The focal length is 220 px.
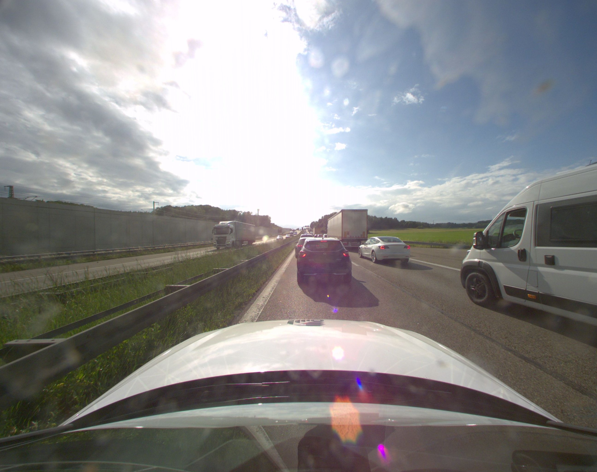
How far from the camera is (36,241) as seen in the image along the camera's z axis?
20.6 meters

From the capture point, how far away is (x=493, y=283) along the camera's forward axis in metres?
4.37

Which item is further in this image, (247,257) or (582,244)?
(247,257)

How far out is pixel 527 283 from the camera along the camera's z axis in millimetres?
3723

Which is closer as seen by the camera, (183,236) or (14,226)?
(14,226)

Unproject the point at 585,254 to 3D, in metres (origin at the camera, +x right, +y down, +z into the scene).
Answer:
(3.72, 0.26, 2.94)

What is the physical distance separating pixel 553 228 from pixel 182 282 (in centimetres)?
633

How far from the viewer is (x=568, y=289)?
3.13 metres

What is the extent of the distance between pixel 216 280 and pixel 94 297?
2005mm

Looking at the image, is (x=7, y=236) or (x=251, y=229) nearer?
(x=7, y=236)

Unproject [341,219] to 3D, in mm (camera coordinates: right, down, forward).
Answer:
(3814, -1489, 21766)

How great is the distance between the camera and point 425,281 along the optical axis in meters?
7.07

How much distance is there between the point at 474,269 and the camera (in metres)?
5.14

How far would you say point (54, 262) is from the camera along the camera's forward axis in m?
16.8

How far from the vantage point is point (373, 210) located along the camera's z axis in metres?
21.9

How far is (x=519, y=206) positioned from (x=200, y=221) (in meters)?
56.4

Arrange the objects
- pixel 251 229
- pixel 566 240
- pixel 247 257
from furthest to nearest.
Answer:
pixel 251 229
pixel 247 257
pixel 566 240

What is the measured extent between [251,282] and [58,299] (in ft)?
11.3

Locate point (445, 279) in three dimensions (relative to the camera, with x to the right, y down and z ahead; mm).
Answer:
(4709, 1465, 7354)

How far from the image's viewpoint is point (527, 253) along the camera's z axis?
146 inches

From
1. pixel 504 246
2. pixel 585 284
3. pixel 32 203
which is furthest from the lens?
pixel 32 203

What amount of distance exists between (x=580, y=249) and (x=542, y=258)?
519mm

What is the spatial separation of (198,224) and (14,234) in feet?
108
